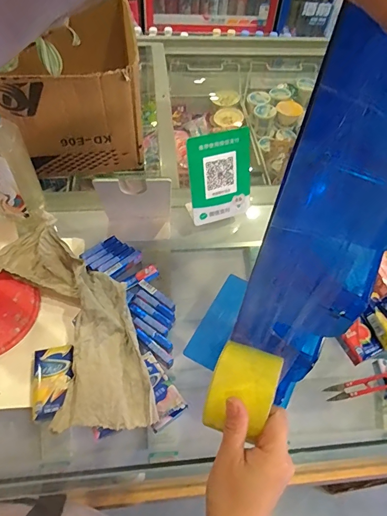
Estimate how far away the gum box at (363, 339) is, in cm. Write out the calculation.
Endpoints: (354, 322), (376, 355)
Actual span ~ 5.9 cm
Span in the image = sqrt((376 - 354)**2 + (355 - 322)**2) = 40 px
Focal length ~ 370 px
Distance = focal length * actual span / span in the image = 370 * 5.9 / 40 = 54.6 cm
